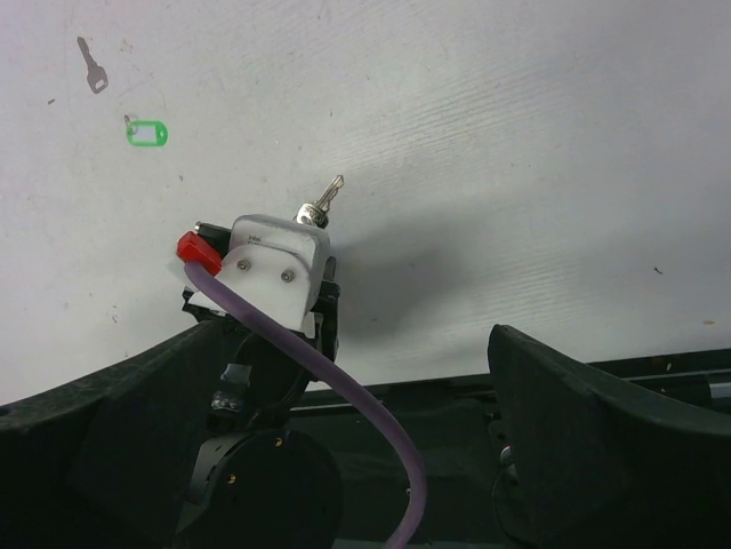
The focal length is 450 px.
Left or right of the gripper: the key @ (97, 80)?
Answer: left
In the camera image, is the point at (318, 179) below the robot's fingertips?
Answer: no
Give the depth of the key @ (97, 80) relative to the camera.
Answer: 42.9 centimeters
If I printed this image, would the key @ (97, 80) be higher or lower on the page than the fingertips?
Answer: higher
